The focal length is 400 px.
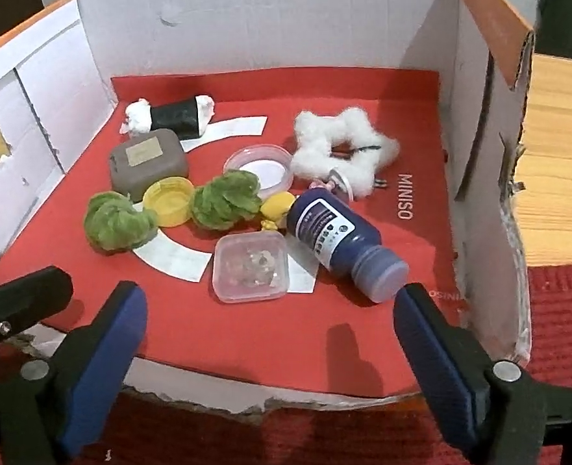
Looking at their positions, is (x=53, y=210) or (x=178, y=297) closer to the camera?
(x=178, y=297)

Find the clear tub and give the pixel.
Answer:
(252, 267)

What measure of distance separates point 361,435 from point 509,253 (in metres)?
0.09

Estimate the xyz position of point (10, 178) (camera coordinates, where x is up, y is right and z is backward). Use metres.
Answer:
(0.030, -0.180, -0.215)

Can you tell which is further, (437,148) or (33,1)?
(33,1)

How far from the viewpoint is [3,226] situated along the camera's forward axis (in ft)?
0.70

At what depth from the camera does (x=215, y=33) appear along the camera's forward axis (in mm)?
253

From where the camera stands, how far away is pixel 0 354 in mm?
170

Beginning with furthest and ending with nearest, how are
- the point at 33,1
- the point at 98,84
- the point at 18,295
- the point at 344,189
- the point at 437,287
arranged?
the point at 33,1 → the point at 98,84 → the point at 344,189 → the point at 437,287 → the point at 18,295

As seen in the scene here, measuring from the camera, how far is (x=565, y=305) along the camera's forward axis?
157 mm

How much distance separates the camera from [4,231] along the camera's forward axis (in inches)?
8.41

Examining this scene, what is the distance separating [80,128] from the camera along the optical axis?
0.903ft

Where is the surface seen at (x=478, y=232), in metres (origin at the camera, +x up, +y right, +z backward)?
(-0.002, 0.087, -0.166)

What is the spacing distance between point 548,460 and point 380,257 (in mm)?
116

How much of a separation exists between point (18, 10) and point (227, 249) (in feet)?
5.09

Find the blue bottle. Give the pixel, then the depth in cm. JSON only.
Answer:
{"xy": [346, 241], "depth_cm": 16.2}

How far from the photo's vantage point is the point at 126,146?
24.3 cm

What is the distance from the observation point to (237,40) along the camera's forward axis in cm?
25.4

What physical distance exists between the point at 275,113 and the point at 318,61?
4.8 centimetres
